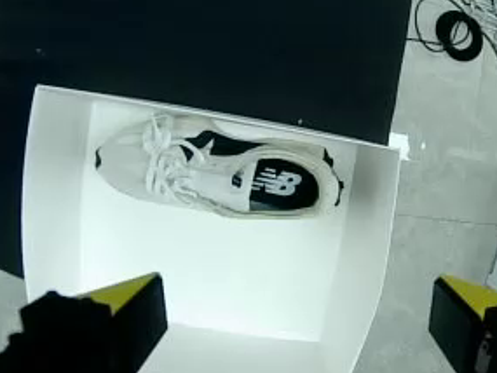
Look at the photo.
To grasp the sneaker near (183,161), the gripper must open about 8.6 centimeters.
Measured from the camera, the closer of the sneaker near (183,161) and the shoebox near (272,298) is the sneaker.
